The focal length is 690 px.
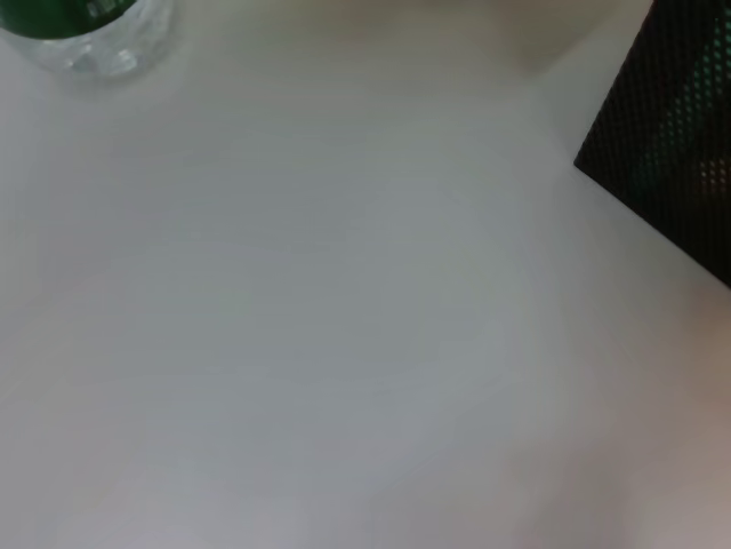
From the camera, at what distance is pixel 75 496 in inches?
7.82

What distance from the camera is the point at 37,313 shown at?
0.215 meters

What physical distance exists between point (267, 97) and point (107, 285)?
81mm

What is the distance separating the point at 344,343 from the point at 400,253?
34mm

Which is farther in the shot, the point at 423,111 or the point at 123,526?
the point at 423,111

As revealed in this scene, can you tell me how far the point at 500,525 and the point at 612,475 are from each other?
35 mm

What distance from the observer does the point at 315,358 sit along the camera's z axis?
209 mm

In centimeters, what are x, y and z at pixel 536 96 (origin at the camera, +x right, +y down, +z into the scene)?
(5.5, -6.0, 23.4)

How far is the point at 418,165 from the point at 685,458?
4.67 inches

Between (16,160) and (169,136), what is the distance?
0.051 meters

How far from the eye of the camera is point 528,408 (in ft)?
0.665

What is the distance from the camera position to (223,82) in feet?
0.784

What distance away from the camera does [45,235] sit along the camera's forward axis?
0.732 ft

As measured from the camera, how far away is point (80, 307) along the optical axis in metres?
0.215

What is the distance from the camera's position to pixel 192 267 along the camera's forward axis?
219 mm

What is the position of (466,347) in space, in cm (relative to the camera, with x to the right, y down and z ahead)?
(2.8, 2.1, 20.9)

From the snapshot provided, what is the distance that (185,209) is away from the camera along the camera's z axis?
225 mm

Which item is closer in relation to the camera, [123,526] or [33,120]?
[123,526]

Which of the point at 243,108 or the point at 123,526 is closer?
the point at 123,526

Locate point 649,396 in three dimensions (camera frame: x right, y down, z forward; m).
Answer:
(0.080, 0.035, 0.203)

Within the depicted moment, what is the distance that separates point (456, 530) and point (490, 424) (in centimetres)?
3.1
